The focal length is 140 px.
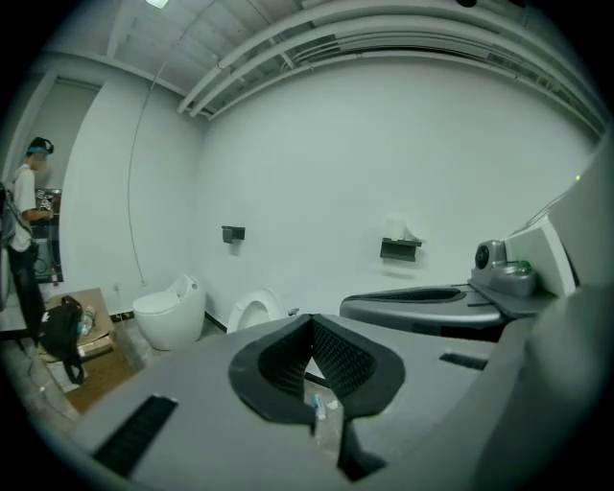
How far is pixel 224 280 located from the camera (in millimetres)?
1253

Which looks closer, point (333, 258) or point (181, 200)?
point (333, 258)

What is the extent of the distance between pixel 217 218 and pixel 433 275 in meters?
1.725

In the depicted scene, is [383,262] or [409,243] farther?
[383,262]

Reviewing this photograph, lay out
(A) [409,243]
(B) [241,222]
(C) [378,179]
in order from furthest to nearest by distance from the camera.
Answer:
1. (B) [241,222]
2. (C) [378,179]
3. (A) [409,243]

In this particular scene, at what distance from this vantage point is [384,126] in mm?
641

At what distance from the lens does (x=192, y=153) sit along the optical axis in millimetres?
1438

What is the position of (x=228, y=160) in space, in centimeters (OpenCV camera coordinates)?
(-78.6, -84.1, 121.5)

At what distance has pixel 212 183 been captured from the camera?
52.62 inches

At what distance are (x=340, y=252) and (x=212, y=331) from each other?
1.585 metres

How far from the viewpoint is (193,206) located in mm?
1547

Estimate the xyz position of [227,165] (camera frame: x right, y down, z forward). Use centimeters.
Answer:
(-79.2, -79.0, 122.1)

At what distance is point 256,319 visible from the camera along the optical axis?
2.130 ft

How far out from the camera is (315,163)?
2.740 feet

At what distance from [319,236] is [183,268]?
75.79 inches

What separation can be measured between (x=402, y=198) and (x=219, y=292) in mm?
1698

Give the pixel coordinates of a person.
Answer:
(24, 206)

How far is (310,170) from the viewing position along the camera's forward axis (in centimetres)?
85.0
